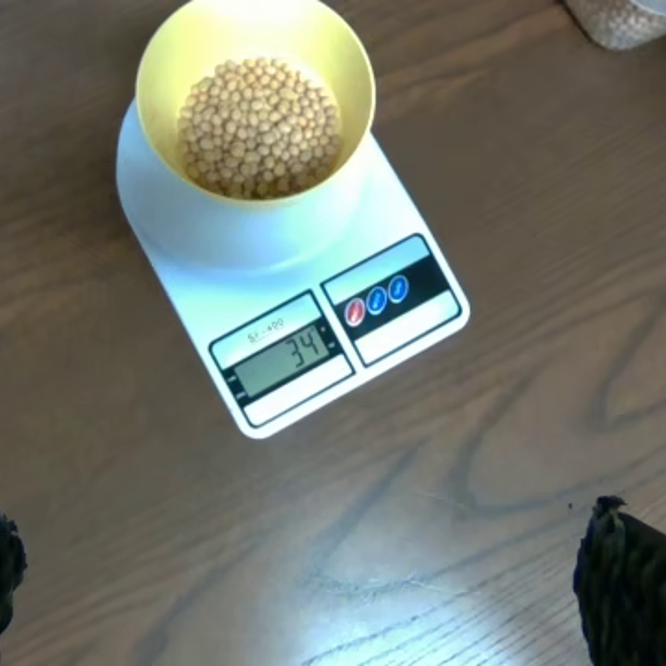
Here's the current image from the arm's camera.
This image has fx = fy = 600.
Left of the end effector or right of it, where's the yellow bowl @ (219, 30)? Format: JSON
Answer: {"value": "left"}
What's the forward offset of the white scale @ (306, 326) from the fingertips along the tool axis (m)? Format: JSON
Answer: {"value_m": 0.240}
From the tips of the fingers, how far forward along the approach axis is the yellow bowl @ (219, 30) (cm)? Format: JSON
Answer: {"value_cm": 29.1}
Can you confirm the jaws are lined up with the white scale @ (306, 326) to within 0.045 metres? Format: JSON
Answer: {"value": false}
